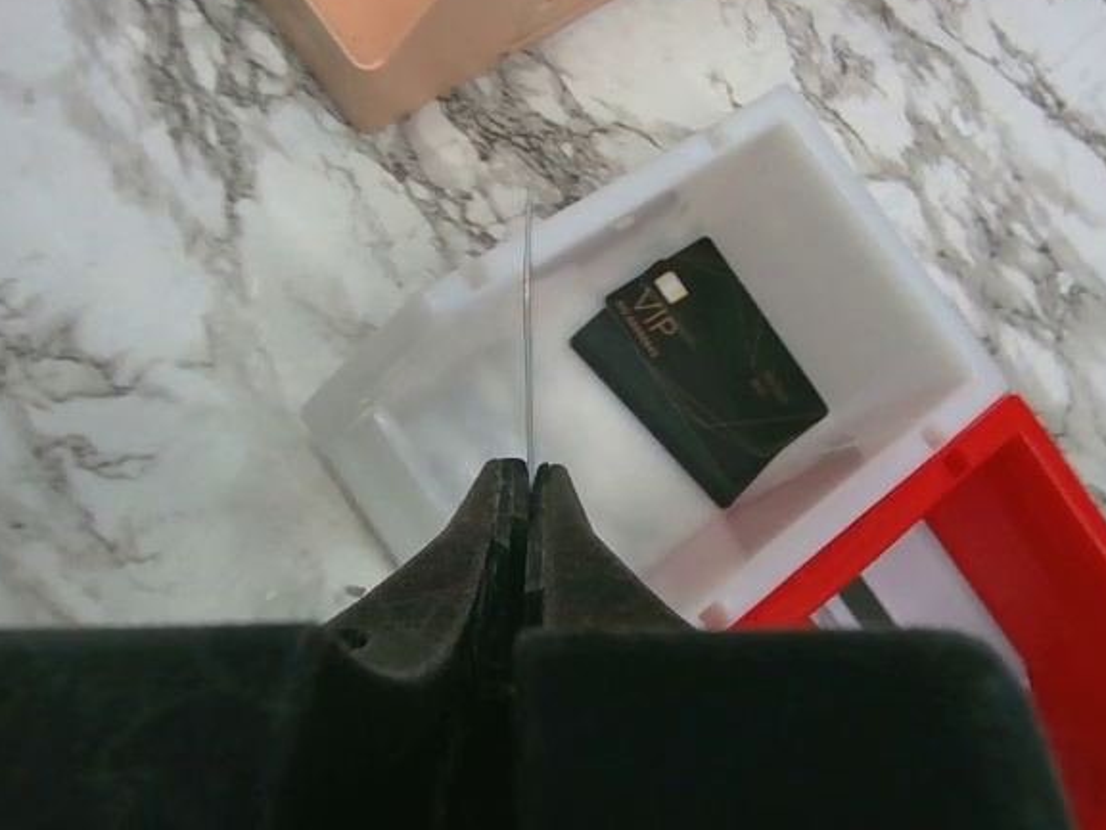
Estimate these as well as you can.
Jaw opening for the black credit card at (679, 342)? A rough figure will do.

85mm

How far away does the white bin at (430, 413) sit from the point where this was shot? A rough figure will do.

293mm

Between the black credit card at (679, 342) and the white bin at (430, 413), how far is it? A rough figure will do.

97mm

